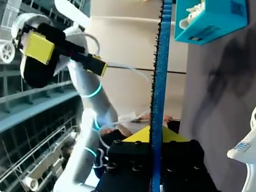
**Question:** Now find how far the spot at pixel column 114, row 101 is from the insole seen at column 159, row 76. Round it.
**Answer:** 182 centimetres

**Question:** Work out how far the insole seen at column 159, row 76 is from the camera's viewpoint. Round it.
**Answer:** 8 centimetres

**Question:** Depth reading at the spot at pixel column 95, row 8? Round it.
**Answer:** 171 centimetres

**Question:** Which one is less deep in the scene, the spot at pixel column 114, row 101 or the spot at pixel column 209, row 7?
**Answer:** The spot at pixel column 209, row 7

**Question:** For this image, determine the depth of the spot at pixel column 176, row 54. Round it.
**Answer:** 154 centimetres

